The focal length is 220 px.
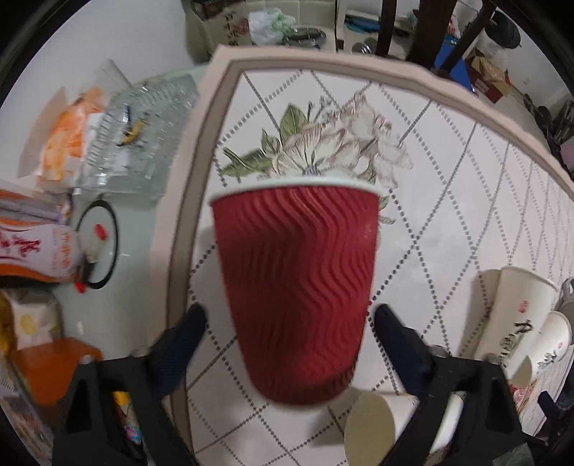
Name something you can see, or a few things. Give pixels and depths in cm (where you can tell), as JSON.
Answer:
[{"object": "red ripple-wall paper cup", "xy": [296, 294]}, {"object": "patterned tablecloth", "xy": [448, 172], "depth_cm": 16.0}]

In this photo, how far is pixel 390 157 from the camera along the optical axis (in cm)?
16.5

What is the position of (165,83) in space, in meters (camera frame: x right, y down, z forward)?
(-0.141, -0.183, 0.173)

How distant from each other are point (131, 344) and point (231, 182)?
19.4cm

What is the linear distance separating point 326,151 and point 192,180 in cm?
11.6

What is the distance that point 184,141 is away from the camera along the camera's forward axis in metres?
0.177

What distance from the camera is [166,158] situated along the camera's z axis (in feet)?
0.575

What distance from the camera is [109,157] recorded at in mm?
173

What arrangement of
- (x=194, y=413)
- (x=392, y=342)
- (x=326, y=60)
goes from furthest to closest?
(x=326, y=60) > (x=194, y=413) > (x=392, y=342)

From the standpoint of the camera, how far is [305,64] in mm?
179

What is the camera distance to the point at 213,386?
156 millimetres

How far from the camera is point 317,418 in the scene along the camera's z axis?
0.486ft

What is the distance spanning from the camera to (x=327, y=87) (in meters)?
0.175

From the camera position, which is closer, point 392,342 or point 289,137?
point 392,342

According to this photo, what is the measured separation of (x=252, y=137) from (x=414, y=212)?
0.151 meters

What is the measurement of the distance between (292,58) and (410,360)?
0.910ft

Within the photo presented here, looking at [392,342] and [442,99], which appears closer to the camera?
[392,342]

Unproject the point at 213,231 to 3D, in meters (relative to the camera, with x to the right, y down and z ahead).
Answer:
(-0.060, -0.009, 0.168)
